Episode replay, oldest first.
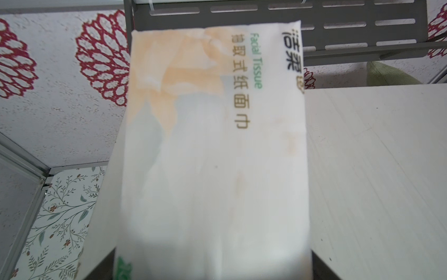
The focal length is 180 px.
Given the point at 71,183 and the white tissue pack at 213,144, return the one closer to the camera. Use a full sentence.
The nearer to the camera, of the point at 71,183 and the white tissue pack at 213,144, is the white tissue pack at 213,144.
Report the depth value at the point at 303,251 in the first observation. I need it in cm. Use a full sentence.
Measured from the camera, the point at 303,251 in the first observation is 6.4 cm away.
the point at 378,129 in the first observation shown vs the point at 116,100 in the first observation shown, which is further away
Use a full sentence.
Given the point at 378,129 in the first observation shown and the point at 116,100 in the first observation shown, the farther one from the lens is the point at 116,100 in the first observation shown.
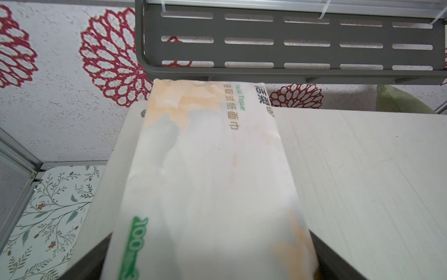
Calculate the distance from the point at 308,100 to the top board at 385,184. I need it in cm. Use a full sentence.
The straight-line distance between the point at 308,100 and the top board at 385,184 is 31.7 cm.
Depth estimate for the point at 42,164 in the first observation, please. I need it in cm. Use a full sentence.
From where the picture was taken, the point at 42,164 in the first observation is about 50.8 cm away.
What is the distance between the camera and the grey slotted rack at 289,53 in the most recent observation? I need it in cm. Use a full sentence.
The z-distance from the camera to the grey slotted rack at 289,53 in the most recent observation is 25.1 cm.
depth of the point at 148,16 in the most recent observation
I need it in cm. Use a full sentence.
Measured from the camera, the point at 148,16 in the most recent observation is 23.1 cm away.
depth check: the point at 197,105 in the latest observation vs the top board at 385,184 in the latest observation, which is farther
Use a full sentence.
As for the point at 197,105 in the latest observation and the top board at 385,184 in the latest observation, the farther away is the top board at 385,184 in the latest observation.
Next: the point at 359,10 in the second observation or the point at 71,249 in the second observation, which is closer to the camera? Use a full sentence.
The nearer to the camera, of the point at 359,10 in the second observation and the point at 71,249 in the second observation, is the point at 359,10 in the second observation.
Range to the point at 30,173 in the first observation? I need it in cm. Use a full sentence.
The picture puts the point at 30,173 in the first observation at a depth of 49.0 cm.
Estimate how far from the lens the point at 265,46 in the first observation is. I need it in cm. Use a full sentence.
The distance from the camera to the point at 265,46 in the first observation comes out to 7.9 cm.
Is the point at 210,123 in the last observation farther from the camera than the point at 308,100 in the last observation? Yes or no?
no
